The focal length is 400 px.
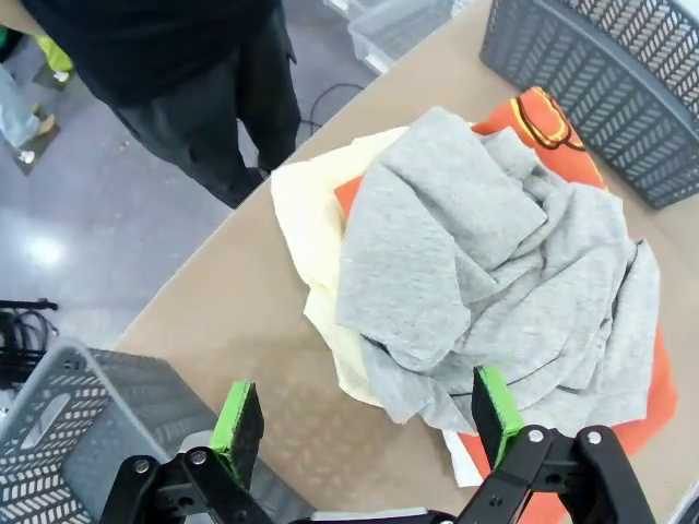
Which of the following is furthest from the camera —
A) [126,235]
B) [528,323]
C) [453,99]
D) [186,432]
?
[126,235]

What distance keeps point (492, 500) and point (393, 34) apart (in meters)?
1.575

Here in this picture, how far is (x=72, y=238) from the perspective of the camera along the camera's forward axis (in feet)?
4.263

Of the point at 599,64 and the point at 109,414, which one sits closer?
the point at 599,64

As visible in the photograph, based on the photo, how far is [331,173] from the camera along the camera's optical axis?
0.285 meters

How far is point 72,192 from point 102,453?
1.454m

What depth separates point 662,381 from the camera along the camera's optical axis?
0.704 ft

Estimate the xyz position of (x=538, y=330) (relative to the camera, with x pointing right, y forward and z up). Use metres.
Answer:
(0.104, 0.194, -0.036)

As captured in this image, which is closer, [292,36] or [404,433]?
[404,433]

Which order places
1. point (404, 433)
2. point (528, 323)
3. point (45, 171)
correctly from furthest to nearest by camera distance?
1. point (45, 171)
2. point (404, 433)
3. point (528, 323)

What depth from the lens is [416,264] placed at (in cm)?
19.3

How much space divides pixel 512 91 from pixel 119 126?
5.175 feet

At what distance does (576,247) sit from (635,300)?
0.202 feet

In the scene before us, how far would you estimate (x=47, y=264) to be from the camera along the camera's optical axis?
1.283 meters

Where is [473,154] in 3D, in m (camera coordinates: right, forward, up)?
(0.070, 0.207, 0.060)

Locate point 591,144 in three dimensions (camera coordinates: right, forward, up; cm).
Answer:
(26.1, 35.3, 12.7)

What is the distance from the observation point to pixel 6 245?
4.327 feet

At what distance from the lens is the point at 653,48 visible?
345 mm

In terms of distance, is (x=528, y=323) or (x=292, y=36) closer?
(x=528, y=323)

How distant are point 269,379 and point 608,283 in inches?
10.56

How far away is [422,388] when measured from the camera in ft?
0.622

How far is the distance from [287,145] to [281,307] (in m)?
0.774

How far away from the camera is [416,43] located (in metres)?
1.319
